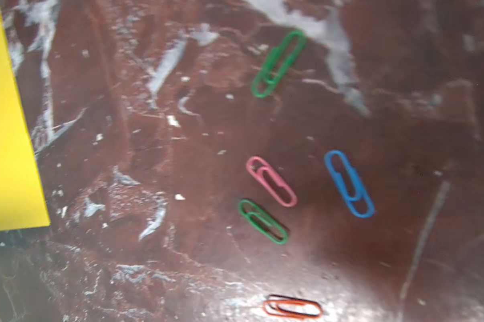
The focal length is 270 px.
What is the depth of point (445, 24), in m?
0.088
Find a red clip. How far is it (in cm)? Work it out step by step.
Position in the image: (292, 306)
Endpoints: (262, 303), (323, 311)
Span in the image = sqrt((323 - 262)**2 + (311 - 303)**2) = 62 px
True span ~ 2.9 cm
Depth = focal length * true span / span in the image = 270 * 2.9 / 62 = 12.6 cm
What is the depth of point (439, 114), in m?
0.092
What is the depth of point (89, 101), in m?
0.184
